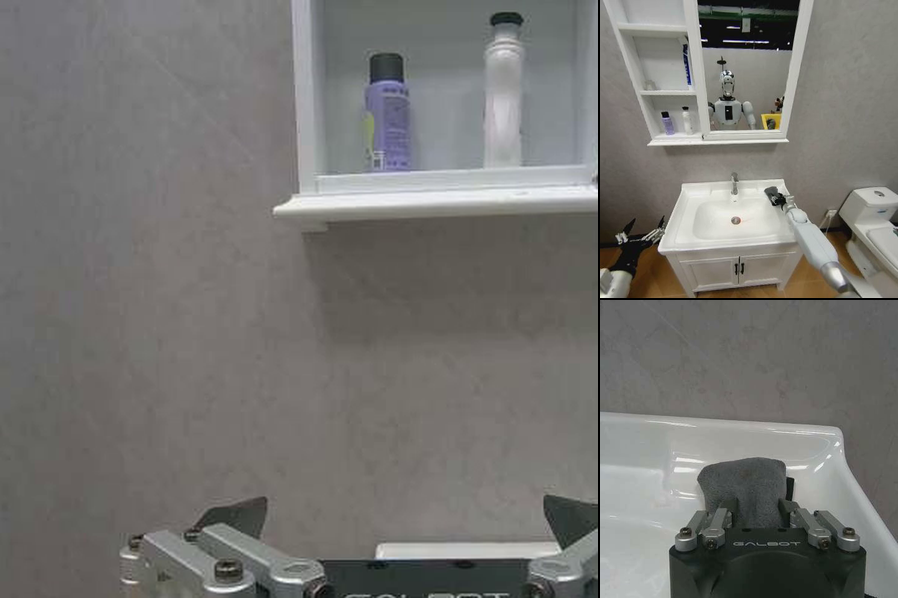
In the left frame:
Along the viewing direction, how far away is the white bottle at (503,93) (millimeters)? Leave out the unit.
546
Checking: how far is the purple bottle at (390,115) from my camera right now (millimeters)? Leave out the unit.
565
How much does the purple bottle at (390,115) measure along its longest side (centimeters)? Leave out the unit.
11.2
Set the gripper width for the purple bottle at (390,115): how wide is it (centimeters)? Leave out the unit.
4.1
